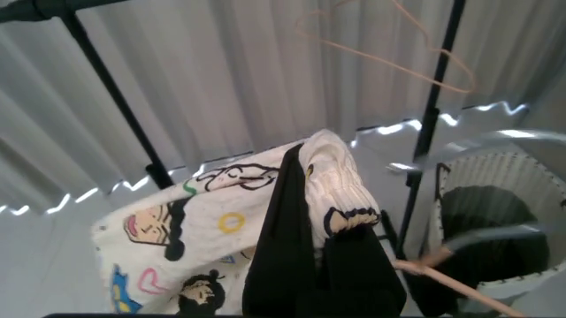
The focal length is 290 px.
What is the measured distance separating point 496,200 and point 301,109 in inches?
35.88

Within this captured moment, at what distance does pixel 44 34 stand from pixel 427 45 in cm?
152.4

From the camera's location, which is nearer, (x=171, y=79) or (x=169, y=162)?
(x=171, y=79)

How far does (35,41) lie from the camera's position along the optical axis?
103.6cm

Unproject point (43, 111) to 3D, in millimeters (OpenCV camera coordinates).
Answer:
(-1044, -224, 1256)

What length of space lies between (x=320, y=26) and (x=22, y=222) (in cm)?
186.5

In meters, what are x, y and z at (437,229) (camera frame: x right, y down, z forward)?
(0.440, 0.187, 0.785)

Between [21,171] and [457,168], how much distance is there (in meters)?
1.98

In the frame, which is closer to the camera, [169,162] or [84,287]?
[84,287]

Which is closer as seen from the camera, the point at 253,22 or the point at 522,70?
the point at 253,22

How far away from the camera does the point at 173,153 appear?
1.56 m

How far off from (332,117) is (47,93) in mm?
1309

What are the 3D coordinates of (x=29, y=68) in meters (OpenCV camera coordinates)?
(-0.978, -0.369, 1.110)

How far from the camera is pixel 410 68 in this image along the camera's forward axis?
53.38 inches

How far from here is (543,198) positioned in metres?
0.87

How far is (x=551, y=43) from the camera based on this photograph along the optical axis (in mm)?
1272

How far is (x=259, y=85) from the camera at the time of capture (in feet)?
4.37

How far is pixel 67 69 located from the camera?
1.14 meters

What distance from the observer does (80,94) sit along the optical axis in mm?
1226

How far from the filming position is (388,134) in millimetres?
1653

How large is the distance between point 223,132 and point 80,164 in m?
0.78
